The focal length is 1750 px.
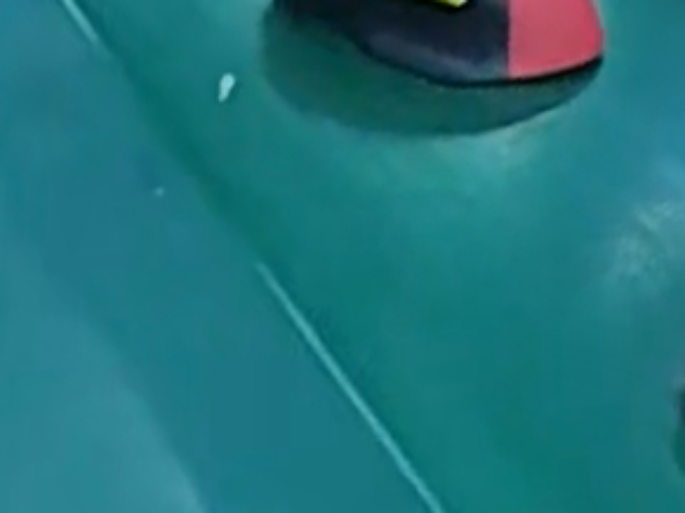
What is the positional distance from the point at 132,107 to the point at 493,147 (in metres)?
0.12

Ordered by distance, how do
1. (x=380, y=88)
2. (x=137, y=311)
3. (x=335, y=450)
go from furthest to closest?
(x=380, y=88) > (x=137, y=311) > (x=335, y=450)

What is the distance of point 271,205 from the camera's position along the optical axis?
535 millimetres

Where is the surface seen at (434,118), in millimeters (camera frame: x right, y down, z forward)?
(31, -46, 587)

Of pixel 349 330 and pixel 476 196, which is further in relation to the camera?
pixel 476 196

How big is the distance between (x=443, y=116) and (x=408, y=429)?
0.15 metres

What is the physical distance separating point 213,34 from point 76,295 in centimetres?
13.8

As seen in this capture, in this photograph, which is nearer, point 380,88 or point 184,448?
point 184,448

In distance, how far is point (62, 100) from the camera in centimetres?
55.9

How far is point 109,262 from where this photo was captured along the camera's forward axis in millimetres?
514

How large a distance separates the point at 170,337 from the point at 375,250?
7.0 cm

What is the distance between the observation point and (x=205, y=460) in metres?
0.45

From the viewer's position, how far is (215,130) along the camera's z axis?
55.7cm

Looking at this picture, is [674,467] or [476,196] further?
[476,196]

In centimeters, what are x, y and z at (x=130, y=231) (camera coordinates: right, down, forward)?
(-6.3, -0.7, 52.1)

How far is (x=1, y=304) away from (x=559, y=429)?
0.538 ft

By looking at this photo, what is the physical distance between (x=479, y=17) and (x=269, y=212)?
0.12 meters

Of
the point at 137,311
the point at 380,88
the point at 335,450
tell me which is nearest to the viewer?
the point at 335,450

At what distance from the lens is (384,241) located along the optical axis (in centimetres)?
52.4

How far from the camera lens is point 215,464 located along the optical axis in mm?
452

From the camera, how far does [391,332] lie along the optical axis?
496mm

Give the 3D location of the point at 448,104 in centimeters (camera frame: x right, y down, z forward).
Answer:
(3.6, -5.1, 59.1)

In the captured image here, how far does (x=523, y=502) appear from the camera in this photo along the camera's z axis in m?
0.46
